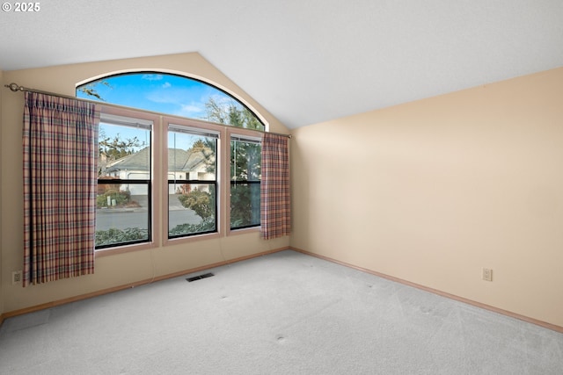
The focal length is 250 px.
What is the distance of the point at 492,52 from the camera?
219cm

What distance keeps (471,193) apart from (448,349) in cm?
153

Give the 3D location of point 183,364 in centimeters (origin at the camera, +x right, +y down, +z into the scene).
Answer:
(-66, 120, 172)

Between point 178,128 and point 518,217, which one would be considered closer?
point 518,217

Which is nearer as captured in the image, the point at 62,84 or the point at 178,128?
the point at 62,84

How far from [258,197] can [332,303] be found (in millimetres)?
2270

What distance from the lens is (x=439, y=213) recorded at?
285cm

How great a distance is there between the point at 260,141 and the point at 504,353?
3.69 m

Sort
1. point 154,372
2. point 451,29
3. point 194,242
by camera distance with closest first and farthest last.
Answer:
point 154,372, point 451,29, point 194,242

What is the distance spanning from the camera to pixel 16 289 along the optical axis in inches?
93.7

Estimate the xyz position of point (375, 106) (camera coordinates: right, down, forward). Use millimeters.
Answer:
(1241, -1072, 3369)

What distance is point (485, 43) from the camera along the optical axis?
2.13m

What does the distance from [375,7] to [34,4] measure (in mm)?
2383

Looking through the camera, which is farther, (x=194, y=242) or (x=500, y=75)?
(x=194, y=242)

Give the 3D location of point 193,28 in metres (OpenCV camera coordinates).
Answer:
(-0.93, -1.68, 2.68)

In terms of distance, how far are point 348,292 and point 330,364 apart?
1233 mm

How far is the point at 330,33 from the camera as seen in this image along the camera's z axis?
2496 mm

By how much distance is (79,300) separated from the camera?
2656 mm

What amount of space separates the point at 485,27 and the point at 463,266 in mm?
2215

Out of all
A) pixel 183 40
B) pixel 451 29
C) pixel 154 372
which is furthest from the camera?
pixel 183 40

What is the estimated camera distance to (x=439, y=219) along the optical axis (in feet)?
9.34

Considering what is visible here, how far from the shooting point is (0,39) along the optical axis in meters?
1.79

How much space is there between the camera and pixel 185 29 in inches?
104
